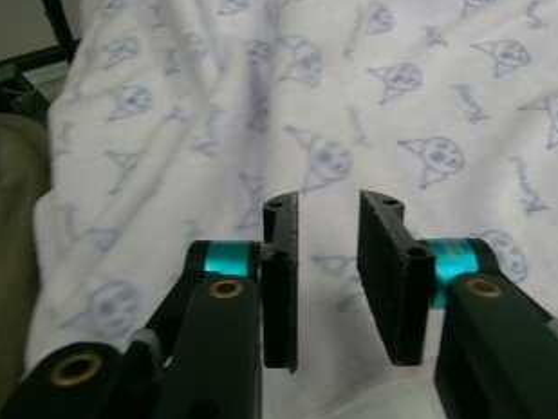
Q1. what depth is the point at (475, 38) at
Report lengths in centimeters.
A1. around 21.0 cm

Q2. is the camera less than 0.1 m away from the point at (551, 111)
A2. no

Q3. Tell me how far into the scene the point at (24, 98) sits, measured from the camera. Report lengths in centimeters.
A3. around 104.8 cm

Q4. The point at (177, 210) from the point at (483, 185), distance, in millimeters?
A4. around 135 mm

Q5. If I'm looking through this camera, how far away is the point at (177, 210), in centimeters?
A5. around 18.2 cm

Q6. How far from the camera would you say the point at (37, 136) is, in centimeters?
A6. around 32.3 cm

